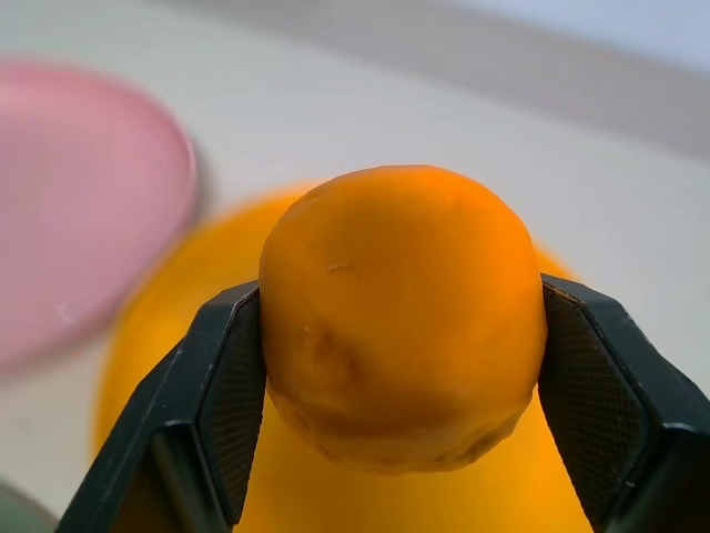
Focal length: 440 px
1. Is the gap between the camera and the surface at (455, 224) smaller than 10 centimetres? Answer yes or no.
yes
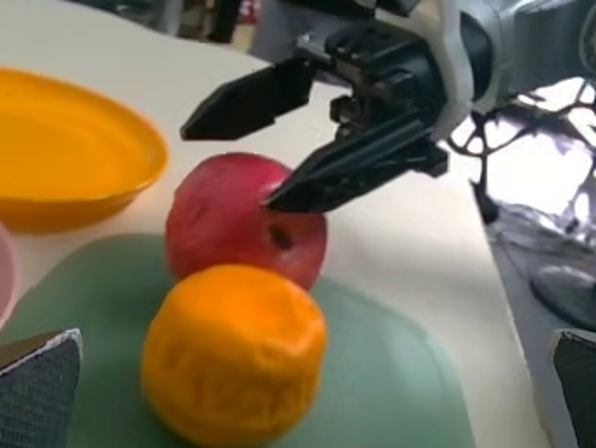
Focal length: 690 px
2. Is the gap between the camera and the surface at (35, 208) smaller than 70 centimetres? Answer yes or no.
yes
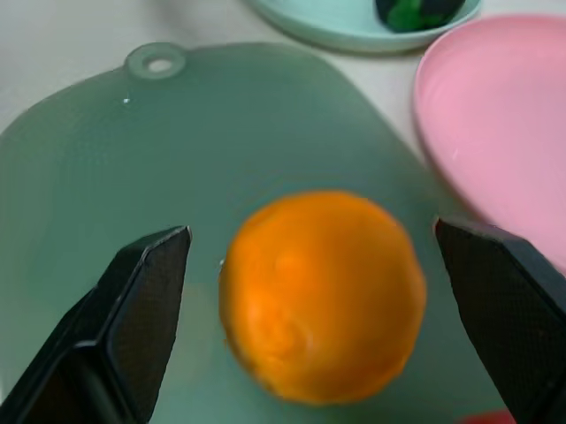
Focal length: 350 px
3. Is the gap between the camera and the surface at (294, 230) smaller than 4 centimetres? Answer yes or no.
no
